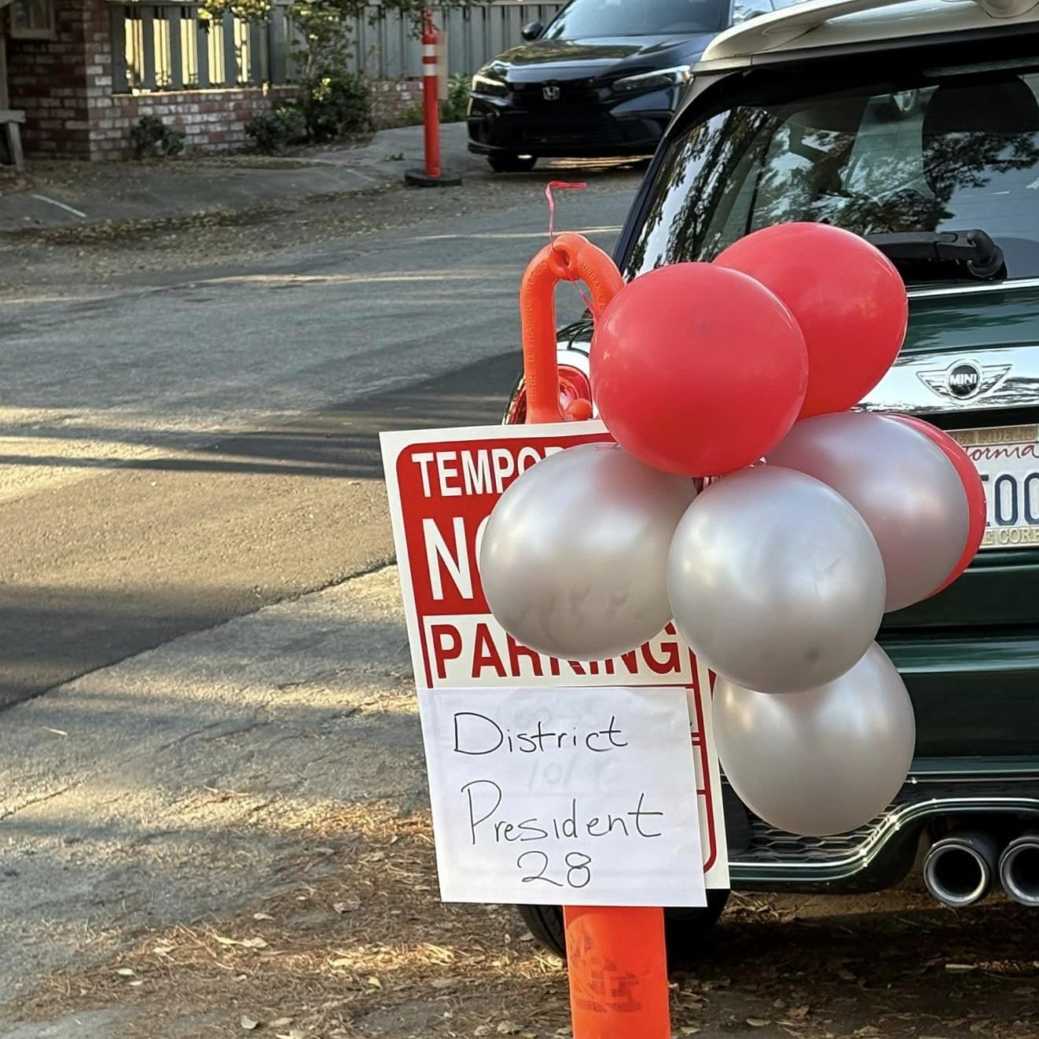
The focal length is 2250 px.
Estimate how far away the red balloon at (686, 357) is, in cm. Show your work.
Edge pixels: (590, 370), (808, 370)
True size ≈ 25.5 cm
Size in pixels = 808 − 590 = 218 px
Depth = focal length × true size / size in pixels = 2250 × 25.5 / 218 = 263.2 cm
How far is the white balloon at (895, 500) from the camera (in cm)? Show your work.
Edge pixels: (801, 420), (937, 594)
True size ≈ 27.4 cm
Size in pixels = √((937 − 801)² + (594 − 420)²) = 221 px
Depth = focal length × true size / size in pixels = 2250 × 27.4 / 221 = 279.0 cm
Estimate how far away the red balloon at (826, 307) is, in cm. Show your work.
Edge pixels: (761, 229), (856, 405)
True size ≈ 25.7 cm
Size in pixels = √((856 − 761)² + (405 − 229)²) = 200 px
Depth = focal length × true size / size in pixels = 2250 × 25.7 / 200 = 289.1 cm
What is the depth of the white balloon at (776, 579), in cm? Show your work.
Edge pixels: (766, 463), (766, 694)
True size ≈ 26.4 cm
Size in pixels = 694 − 463 = 231 px
Depth = focal length × true size / size in pixels = 2250 × 26.4 / 231 = 257.1 cm
